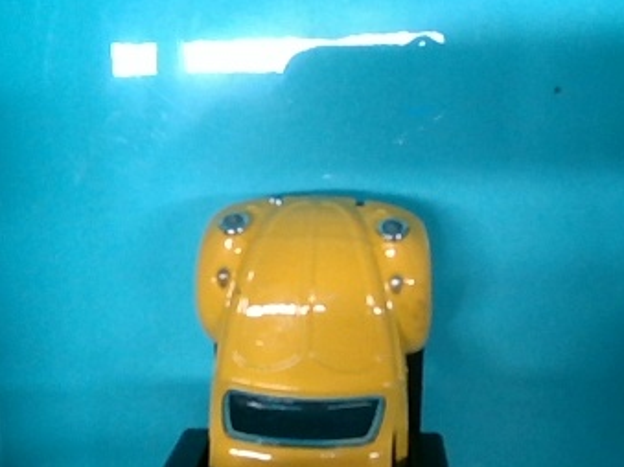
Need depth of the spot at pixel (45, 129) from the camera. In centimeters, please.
approximately 17.2 centimeters
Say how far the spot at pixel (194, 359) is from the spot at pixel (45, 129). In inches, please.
approximately 2.6 inches
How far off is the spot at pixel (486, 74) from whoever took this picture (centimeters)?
approximately 15.5 centimeters
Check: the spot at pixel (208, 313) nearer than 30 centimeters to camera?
yes
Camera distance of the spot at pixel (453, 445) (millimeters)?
approximately 176 millimeters
